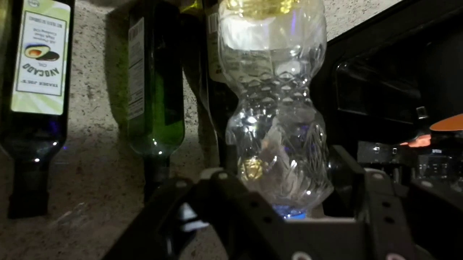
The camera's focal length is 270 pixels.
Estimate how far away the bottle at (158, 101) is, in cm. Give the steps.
Physical span ≈ 6.9 cm
Edge pixels: (128, 101), (183, 101)
Apparent span = 183 − 128 = 55 px
Depth = focal length × physical span / apparent span = 270 × 6.9 / 55 = 33.9 cm
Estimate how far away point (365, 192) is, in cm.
10.6
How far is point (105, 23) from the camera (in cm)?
37.8
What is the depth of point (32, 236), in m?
0.28
